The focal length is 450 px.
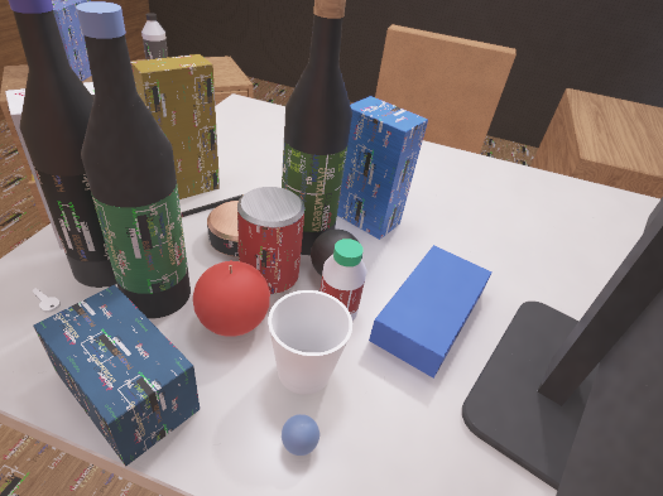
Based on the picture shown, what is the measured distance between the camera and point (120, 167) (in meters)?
0.368

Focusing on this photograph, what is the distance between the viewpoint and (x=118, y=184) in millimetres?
377

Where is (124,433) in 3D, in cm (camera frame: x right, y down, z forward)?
(-16.1, 14.4, 34.5)

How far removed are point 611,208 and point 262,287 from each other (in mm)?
644

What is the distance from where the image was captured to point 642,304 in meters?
0.361

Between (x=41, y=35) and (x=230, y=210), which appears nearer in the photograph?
(x=41, y=35)

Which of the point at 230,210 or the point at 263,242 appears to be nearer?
the point at 263,242

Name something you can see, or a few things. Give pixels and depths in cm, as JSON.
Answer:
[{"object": "box", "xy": [379, 165], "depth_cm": 58.1}, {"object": "bottle", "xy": [58, 133], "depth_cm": 39.4}, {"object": "cup", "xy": [310, 333], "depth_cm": 46.6}]

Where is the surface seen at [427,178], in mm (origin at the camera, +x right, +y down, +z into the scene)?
(166, -121, 787)

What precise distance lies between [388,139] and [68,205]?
0.360 m

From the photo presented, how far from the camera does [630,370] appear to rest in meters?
0.313

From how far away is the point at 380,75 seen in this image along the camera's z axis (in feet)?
5.284

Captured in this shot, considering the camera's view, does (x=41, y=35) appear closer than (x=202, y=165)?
Yes

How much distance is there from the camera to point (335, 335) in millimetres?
445

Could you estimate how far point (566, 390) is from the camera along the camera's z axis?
1.453ft

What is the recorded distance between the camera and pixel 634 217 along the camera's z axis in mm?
765

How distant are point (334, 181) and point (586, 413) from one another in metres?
0.339

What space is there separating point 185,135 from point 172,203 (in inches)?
8.55
